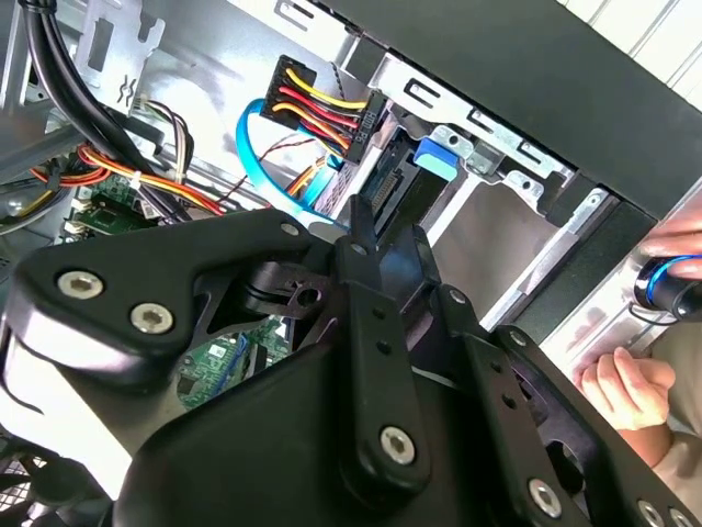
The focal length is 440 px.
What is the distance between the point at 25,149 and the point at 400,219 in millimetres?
199

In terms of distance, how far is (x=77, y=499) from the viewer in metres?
0.32

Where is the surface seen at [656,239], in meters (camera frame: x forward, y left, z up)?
(0.352, -0.251, 0.017)

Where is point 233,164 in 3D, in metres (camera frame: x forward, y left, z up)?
(0.323, 0.087, 0.072)

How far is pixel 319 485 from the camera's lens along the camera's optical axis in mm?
61

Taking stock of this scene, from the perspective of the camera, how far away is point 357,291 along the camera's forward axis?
97 mm

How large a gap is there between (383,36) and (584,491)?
127mm

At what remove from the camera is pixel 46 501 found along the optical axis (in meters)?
0.31

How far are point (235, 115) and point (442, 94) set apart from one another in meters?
0.20

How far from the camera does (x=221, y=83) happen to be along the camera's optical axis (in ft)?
0.96

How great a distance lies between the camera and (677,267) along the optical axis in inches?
13.33

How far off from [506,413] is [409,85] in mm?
105

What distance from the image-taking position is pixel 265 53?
284 millimetres

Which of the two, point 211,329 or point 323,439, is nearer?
point 323,439

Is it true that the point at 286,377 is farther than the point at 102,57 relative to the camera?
No

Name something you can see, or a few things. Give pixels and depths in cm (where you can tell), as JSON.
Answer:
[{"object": "light blue data cable", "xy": [248, 153]}, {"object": "black power plug", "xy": [365, 127], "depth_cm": 15.2}]

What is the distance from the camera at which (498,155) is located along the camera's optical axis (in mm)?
164

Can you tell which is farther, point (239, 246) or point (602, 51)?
point (602, 51)
